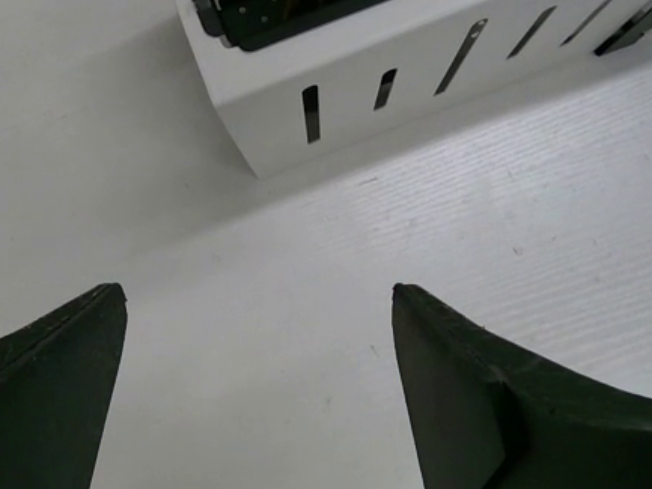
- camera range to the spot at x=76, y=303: 124 millimetres
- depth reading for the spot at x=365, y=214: 309 millimetres
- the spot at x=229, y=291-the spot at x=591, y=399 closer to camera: the spot at x=591, y=399
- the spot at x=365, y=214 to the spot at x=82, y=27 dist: 191 millimetres
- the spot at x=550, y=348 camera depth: 302 millimetres
